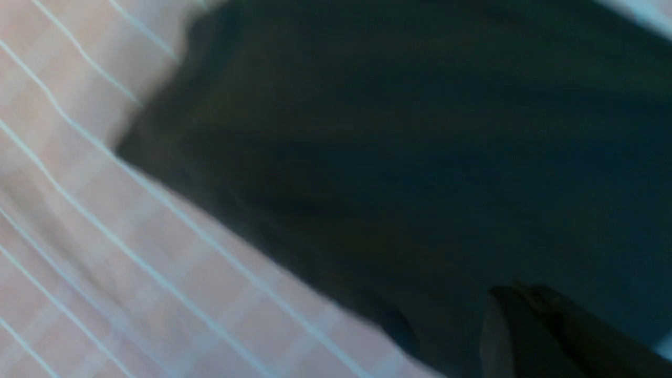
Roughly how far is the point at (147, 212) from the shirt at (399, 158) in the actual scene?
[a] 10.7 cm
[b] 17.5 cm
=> [b] 17.5 cm
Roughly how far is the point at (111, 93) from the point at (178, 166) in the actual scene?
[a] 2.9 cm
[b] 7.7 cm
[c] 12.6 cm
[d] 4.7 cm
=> [b] 7.7 cm
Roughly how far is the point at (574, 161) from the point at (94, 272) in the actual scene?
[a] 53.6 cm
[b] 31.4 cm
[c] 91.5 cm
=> [b] 31.4 cm
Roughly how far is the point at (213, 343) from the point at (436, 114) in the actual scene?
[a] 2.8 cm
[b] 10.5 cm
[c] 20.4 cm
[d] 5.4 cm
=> [c] 20.4 cm
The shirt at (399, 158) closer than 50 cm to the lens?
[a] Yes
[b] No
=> [a] Yes
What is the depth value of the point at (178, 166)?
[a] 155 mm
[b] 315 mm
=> [b] 315 mm
